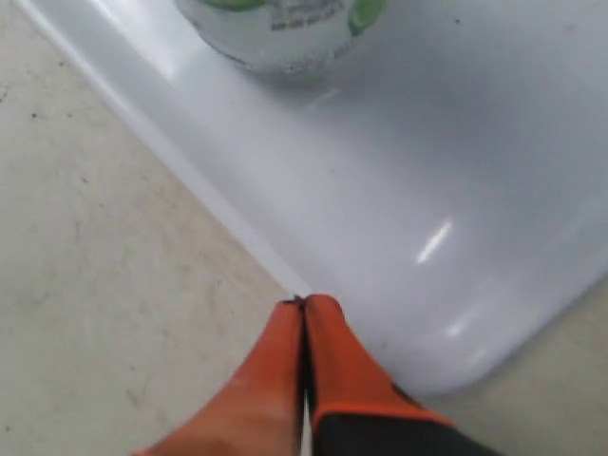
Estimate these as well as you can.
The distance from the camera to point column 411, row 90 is 0.161 metres.
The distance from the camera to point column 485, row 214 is 0.161 metres.
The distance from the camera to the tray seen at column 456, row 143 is 0.161 metres.
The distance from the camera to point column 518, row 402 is 0.166 metres.
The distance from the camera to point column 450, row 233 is 0.162 metres.
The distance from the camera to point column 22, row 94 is 0.171 metres.
